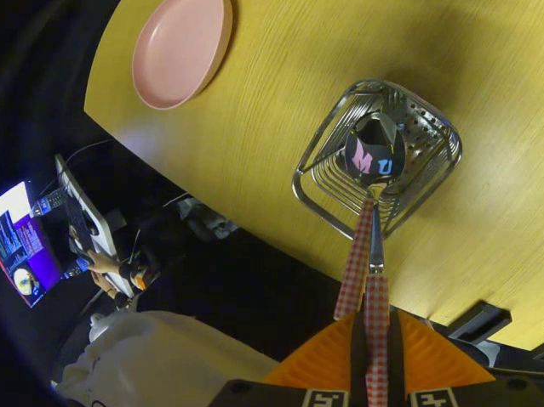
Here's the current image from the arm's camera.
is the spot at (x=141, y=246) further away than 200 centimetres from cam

nope

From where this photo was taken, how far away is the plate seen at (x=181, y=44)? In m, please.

Maybe 0.312 metres.

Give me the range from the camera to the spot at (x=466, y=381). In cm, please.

Looks like 5.4 centimetres.

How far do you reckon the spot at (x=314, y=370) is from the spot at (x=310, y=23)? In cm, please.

About 30.1 centimetres.

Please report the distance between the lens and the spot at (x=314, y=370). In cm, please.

The camera is 8.2 centimetres from the spot at (x=314, y=370).

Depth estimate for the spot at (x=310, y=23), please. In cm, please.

About 21.9 centimetres.

